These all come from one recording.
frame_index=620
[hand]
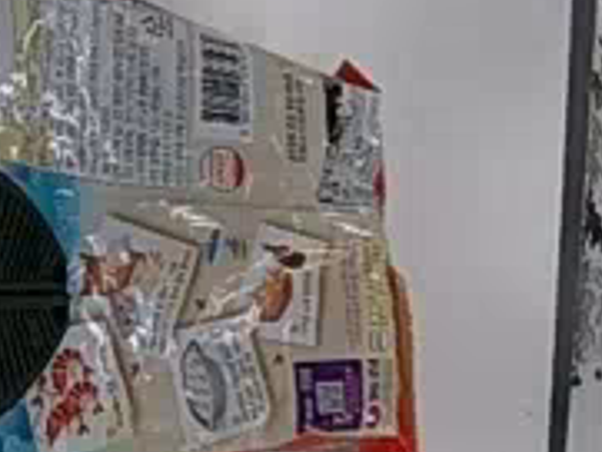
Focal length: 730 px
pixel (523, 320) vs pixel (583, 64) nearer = pixel (523, 320)
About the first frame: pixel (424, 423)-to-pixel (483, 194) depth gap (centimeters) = 6.7
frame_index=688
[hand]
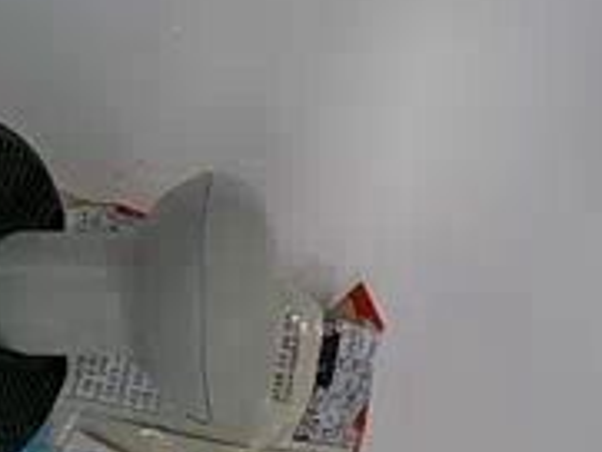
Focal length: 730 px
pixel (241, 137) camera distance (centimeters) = 32.1
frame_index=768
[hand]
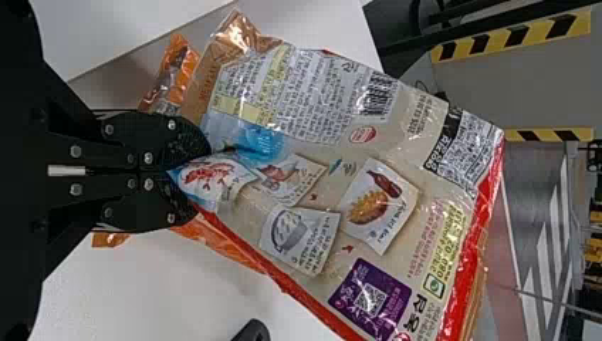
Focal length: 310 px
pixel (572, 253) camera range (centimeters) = 697.8
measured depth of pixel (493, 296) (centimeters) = 334.8
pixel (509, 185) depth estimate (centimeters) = 345.7
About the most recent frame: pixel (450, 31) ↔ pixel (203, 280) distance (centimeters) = 127.2
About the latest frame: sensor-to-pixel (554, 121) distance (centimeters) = 181.3
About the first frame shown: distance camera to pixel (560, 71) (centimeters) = 56.1
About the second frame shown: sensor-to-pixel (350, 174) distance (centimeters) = 35.0
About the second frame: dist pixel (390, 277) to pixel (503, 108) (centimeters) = 12.7
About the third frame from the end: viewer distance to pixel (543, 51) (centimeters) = 54.4
